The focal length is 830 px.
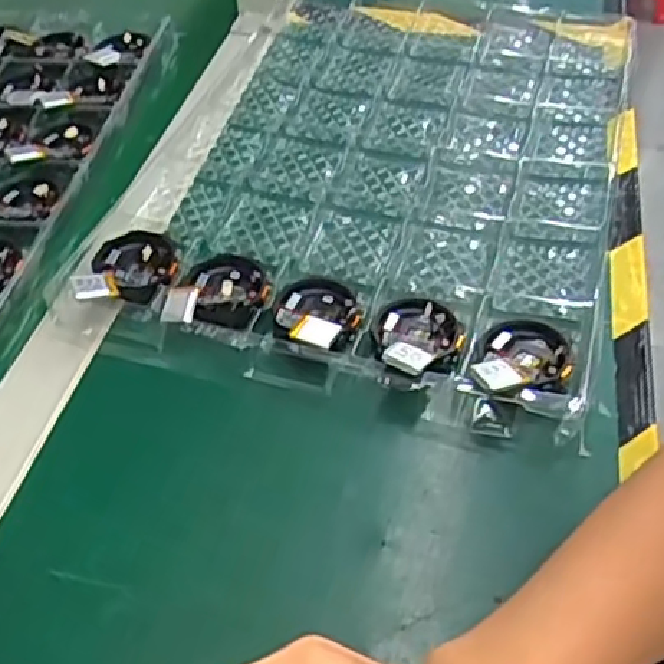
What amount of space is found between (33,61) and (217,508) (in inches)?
18.12

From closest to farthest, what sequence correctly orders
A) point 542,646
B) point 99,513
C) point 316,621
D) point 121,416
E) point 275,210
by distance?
point 542,646, point 316,621, point 99,513, point 121,416, point 275,210

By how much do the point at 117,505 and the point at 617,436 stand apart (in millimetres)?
248

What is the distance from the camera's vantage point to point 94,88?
65.0 centimetres

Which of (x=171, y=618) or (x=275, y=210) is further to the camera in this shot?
(x=275, y=210)

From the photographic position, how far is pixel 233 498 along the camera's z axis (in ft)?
1.305

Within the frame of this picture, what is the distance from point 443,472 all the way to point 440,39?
444 millimetres

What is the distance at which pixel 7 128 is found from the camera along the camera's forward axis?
0.622 metres

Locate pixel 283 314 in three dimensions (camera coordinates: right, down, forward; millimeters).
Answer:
(-27, -10, 458)

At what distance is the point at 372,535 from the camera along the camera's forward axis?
0.379m

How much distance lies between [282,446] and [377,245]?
0.162m

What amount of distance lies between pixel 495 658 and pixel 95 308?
0.294 metres

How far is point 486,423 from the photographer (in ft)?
1.352

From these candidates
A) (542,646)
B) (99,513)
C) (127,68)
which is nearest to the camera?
(542,646)

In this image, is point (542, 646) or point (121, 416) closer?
point (542, 646)

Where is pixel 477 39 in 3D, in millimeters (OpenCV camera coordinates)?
(124, -248, 701)

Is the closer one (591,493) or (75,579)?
(75,579)

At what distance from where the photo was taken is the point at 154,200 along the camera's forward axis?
0.550 meters

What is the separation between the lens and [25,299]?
0.498m

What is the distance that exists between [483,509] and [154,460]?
16.3cm

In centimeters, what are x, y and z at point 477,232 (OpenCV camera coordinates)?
(9.2, -6.3, 52.4)

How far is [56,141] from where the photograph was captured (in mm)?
605

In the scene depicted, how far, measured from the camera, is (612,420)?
0.424m
